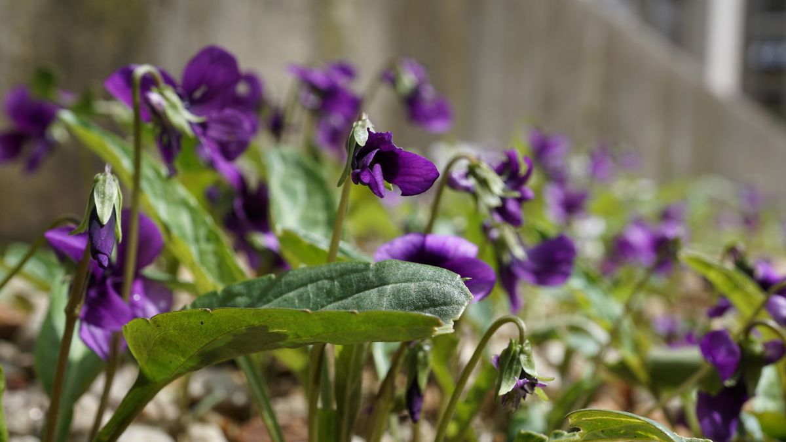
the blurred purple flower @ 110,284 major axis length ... 3 centimeters
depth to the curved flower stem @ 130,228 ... 21 centimeters
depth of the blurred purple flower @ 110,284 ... 21 centimeters
